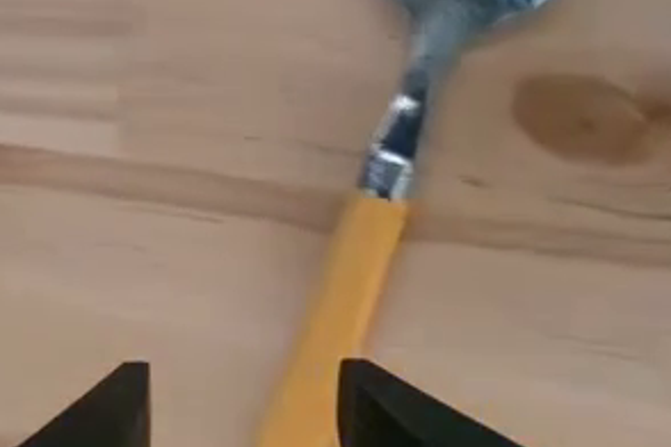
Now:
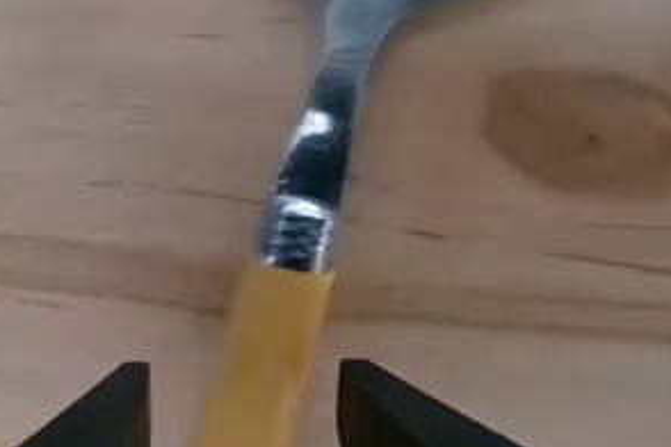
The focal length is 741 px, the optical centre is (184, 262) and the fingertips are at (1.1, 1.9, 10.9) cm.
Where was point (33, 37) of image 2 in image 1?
[218, 36]
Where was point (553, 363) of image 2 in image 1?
[550, 275]
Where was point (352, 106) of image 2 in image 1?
[427, 93]
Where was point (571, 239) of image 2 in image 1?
[567, 189]
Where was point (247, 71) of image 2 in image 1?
[358, 66]
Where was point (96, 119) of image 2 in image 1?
[251, 93]
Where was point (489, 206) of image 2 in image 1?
[514, 165]
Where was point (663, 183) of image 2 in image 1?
[630, 155]
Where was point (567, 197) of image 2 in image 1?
[566, 161]
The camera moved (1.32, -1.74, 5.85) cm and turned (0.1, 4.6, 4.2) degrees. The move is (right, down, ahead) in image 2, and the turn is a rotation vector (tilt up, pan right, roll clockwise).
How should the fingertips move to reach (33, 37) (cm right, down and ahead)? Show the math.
In image 1: (218, 36)
Lens distortion: small
With the camera's turn undone = (218, 36) rotated by (-0.1, -4.6, -4.2) degrees = (142, 38)
Disparity in x = 142 - 33 = 109 px
Pixels from centre = 142 - 184 = -42 px
Depth = (focal length * move right - pixels from centre * move ahead) / disparity = (741 * 1.32 - (-42) * 5.85) / 109 = (978.12 - (-245.7)) / 109 = 1223.82 / 109 = 11.2 cm
Right of the camera = (x - centre x) * depth / focal length = (33 - 184) * 11.2 / 741 = -2.3 cm
Down from the camera = (y - centre y) * depth / focal length = (37 - 262) * 11.2 / 741 = -3.4 cm
Offset = (right, down, depth) - fingertips = (-2.3, -3.4, 11.2) - (1.1, 1.9, 10.9) = (-3.4, -5.3, 0.3) cm
If I closed now, would that point be between the fingertips? no
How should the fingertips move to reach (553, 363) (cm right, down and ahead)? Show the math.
In image 1: (550, 275)
Lens distortion: small
With the camera's turn undone = (550, 275) rotated by (-0.1, -4.6, -4.2) degrees = (479, 252)
Disparity in y = 252 - 363 = -111 px
Pixels from centre = 252 - 262 = -10 px
Depth = (focal length * move down - pixels from centre * move ahead) / disparity = (741 * (-1.74) - (-10) * 5.85) / (-111) = (-1289.34 - (-58.5)) / (-111) = -1230.84 / (-111) = 11.1 cm
Right of the camera = (x - centre x) * depth / focal length = (553 - 184) * 11.1 / 741 = 5.5 cm
Down from the camera = (y - centre y) * depth / focal length = (363 - 262) * 11.1 / 741 = 1.5 cm
Offset = (right, down, depth) - fingertips = (5.5, 1.5, 11.1) - (1.1, 1.9, 10.9) = (4.4, -0.4, 0.2) cm
If I closed now, would that point be between the fingertips? maybe
